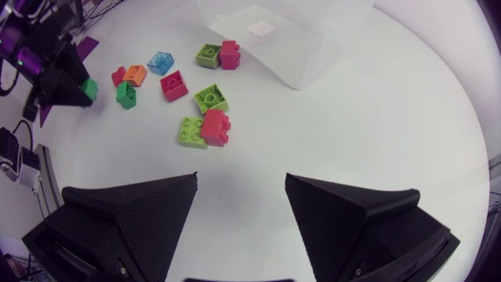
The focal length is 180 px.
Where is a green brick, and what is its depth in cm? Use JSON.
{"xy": [190, 139], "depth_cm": 19.1}
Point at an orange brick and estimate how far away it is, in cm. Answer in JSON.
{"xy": [135, 75], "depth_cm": 24.4}
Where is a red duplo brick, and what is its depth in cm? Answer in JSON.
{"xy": [174, 89], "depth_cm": 21.7}
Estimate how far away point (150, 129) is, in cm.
22.2
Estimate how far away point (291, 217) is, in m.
0.166
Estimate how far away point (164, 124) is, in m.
0.223
